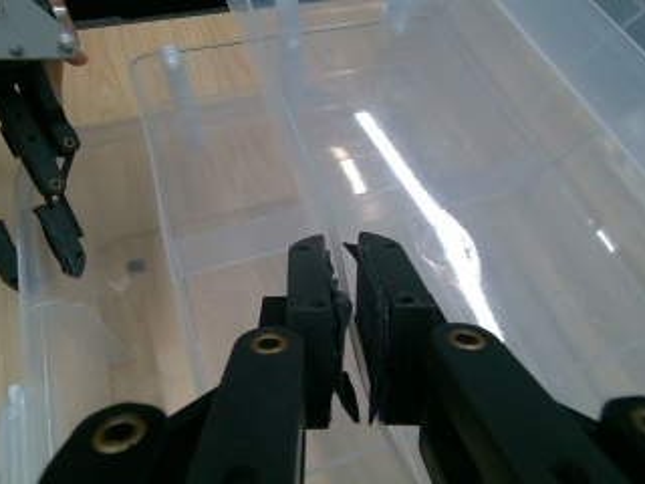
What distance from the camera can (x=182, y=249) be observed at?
0.307 m

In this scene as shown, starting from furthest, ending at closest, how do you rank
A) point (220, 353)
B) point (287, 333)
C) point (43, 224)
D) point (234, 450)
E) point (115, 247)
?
point (115, 247), point (220, 353), point (43, 224), point (287, 333), point (234, 450)

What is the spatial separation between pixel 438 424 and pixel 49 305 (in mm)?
176

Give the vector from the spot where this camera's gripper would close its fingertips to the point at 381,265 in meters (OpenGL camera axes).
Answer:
(0.008, 0.002, 0.022)

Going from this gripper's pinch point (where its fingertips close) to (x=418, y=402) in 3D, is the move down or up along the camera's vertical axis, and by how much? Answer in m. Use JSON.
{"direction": "down", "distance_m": 0.023}

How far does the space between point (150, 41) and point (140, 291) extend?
0.272m

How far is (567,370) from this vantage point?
23.4 centimetres

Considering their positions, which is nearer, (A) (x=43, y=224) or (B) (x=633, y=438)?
(B) (x=633, y=438)

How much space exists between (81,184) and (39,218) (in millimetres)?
134

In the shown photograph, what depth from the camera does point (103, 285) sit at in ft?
0.976

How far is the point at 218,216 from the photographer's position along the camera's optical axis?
1.060ft

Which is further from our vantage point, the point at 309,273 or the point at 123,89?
the point at 123,89

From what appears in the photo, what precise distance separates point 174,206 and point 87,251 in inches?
2.72

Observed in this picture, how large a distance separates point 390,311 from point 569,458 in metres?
0.035

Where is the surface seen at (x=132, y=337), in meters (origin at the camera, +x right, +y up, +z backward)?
(-0.125, -0.063, -0.281)

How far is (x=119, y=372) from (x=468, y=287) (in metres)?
0.218

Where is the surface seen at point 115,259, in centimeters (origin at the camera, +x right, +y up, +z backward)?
(-14.9, -1.2, -30.8)

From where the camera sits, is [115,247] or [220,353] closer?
[220,353]

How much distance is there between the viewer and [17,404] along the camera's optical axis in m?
0.166

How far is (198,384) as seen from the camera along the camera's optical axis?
26.4cm

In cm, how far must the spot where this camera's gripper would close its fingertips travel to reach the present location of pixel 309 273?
2.3

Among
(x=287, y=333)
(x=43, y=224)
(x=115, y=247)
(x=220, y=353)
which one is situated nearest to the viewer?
(x=287, y=333)

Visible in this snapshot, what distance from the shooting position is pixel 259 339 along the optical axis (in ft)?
0.233

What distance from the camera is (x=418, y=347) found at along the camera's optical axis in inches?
3.10

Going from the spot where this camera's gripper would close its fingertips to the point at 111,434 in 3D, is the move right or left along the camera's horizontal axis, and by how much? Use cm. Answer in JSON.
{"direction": "left", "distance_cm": 3.2}

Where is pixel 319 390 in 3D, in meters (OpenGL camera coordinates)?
(-0.001, -0.027, -0.079)

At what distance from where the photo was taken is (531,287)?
0.255 m
